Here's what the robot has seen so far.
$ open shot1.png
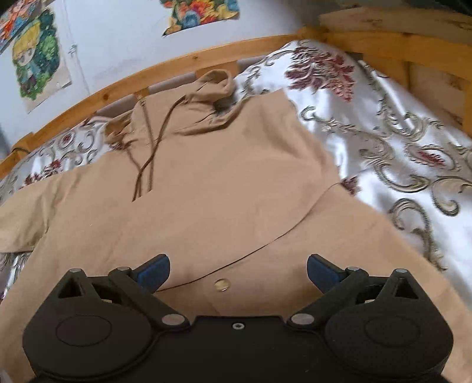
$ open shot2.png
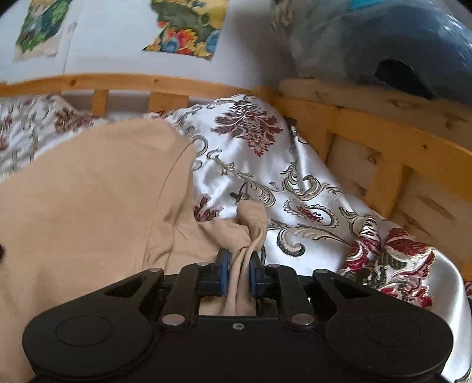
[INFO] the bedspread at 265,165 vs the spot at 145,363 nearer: The spot at 145,363.
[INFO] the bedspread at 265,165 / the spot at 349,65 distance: 25cm.
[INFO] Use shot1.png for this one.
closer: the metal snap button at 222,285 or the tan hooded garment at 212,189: The metal snap button.
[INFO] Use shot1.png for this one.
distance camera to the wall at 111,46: 47cm.
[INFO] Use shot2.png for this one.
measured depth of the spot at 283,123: 51cm.
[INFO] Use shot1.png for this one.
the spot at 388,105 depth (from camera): 29cm.
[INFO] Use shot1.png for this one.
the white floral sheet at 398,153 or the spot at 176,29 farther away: The spot at 176,29.
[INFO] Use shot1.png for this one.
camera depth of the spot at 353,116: 31cm.
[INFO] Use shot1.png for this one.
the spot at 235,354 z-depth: 4cm.
